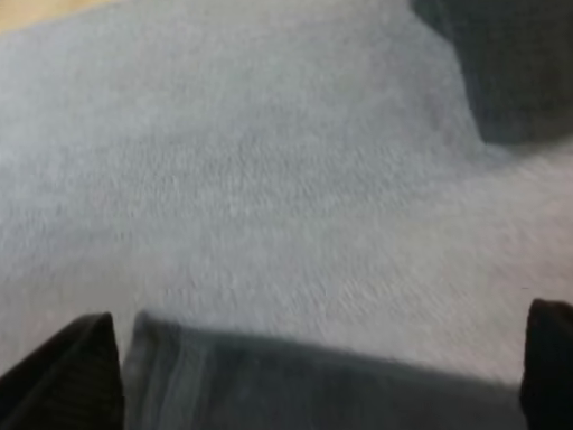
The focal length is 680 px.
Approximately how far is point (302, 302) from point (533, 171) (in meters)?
0.138

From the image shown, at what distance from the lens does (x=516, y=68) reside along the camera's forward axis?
0.320 meters

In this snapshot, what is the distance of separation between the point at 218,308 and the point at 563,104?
0.711ft

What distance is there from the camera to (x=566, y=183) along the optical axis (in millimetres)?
328

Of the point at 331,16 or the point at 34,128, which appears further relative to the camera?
the point at 34,128

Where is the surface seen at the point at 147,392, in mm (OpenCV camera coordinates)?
(-83, 106, 410)

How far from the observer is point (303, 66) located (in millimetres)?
433

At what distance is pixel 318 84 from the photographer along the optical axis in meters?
0.422

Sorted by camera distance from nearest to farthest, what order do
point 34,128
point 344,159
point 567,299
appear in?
1. point 567,299
2. point 344,159
3. point 34,128

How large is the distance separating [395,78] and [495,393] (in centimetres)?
18.2

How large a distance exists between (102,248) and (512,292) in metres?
0.274

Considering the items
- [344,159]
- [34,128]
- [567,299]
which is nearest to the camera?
[567,299]

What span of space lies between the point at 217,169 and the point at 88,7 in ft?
0.759

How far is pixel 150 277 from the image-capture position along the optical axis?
0.439 meters

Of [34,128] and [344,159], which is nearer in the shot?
[344,159]

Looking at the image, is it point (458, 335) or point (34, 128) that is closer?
point (458, 335)

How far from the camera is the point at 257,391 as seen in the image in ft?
1.227

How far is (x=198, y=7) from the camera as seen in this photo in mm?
502

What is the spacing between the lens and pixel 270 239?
40.2 cm

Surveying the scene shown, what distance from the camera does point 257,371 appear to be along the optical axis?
378mm

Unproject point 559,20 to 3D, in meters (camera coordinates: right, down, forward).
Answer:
(0.119, -0.085, 0.300)

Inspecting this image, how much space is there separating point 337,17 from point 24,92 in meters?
0.294

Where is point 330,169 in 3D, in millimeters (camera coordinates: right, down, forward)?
(26, -27, 397)
